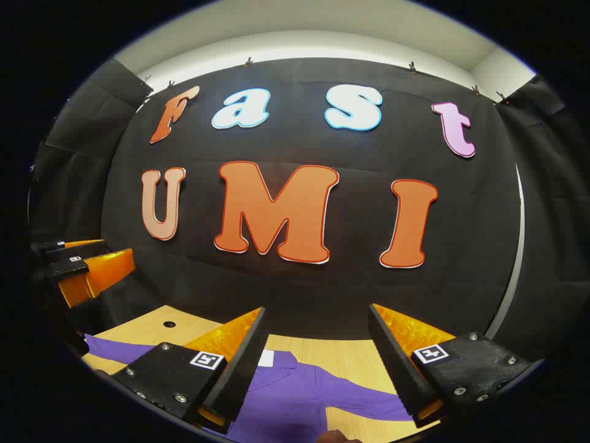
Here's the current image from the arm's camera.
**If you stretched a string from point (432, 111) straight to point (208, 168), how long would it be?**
roughly 78.4 cm

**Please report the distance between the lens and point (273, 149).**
roughly 53.3 cm

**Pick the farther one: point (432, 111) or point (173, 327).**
point (173, 327)

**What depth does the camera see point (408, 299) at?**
roughly 55.3 cm

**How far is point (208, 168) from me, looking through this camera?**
roughly 56.1 cm

